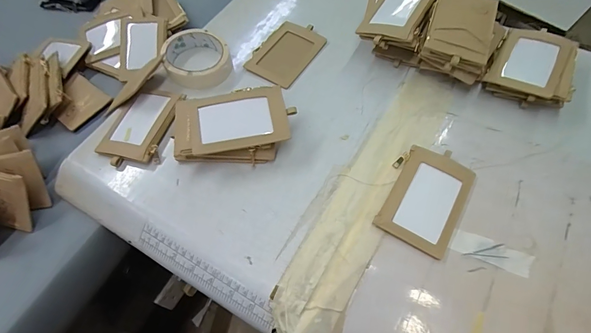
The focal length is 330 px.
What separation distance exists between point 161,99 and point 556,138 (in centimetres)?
48.5

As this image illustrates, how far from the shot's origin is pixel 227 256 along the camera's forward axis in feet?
1.111

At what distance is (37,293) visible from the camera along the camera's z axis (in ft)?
1.212

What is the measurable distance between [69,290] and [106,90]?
0.305m

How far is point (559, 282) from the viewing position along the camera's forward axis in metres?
0.310

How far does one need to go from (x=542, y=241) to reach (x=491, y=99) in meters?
0.184

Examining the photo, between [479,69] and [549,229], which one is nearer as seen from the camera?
[549,229]

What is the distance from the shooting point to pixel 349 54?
1.552ft

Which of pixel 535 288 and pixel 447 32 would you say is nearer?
pixel 535 288

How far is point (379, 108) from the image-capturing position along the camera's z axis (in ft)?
1.385

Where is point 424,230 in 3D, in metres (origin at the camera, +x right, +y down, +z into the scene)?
(0.131, 0.065, 0.334)

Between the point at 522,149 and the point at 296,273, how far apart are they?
0.292 metres

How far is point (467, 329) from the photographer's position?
11.78 inches

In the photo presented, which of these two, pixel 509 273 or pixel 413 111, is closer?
pixel 509 273

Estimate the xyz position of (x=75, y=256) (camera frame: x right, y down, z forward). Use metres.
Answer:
(-0.262, 0.107, 0.392)

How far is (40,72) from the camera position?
19.19 inches

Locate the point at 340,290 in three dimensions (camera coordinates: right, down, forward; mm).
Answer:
(44, 120, 320)

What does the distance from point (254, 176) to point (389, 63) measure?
244 millimetres

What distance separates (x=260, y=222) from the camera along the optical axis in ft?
1.165

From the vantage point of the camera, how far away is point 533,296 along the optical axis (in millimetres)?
306

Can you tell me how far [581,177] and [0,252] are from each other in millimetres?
672
